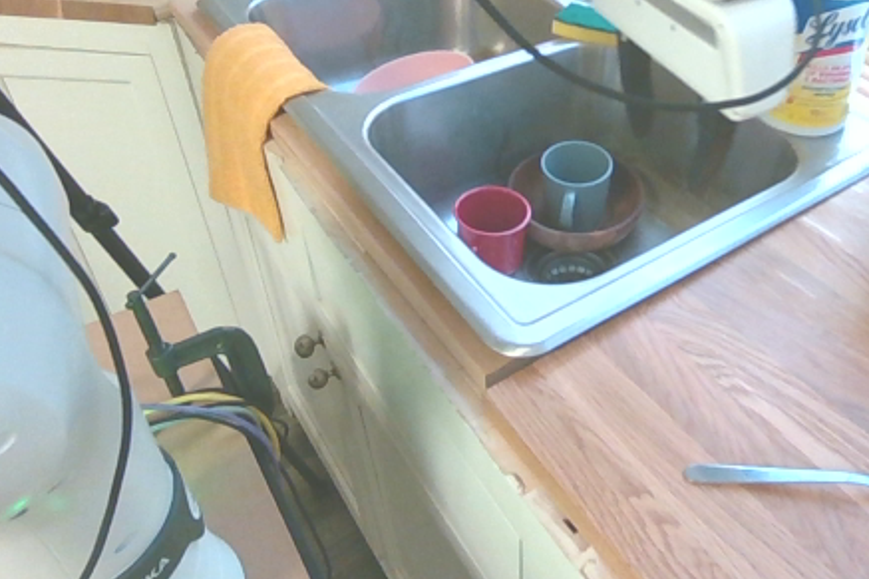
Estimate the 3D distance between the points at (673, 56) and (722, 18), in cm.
8.1
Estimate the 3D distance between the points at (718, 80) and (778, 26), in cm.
5.0
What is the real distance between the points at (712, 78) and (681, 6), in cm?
5.3
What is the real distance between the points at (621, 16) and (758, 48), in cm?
14.9
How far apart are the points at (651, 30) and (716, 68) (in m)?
0.078
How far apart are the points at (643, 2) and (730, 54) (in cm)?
10.8
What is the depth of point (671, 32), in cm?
52.4
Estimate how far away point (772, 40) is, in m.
0.458
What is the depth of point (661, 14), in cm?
52.9
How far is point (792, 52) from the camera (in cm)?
46.8
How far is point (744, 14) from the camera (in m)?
0.449
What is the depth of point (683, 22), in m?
0.507
